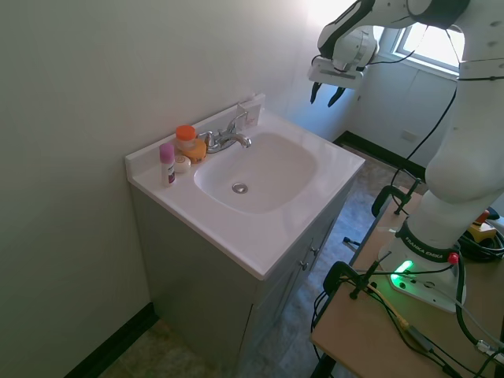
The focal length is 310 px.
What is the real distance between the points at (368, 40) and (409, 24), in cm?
17.7
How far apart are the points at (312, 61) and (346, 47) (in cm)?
17.7
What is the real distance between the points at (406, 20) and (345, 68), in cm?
33.6
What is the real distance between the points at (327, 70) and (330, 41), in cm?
20.3
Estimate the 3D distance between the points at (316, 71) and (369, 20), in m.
0.32
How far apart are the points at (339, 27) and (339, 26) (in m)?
0.006
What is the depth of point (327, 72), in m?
1.10
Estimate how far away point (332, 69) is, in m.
1.09
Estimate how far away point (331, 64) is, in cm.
106.6
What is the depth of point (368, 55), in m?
0.93
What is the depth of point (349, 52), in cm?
92.1
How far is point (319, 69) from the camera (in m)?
1.09
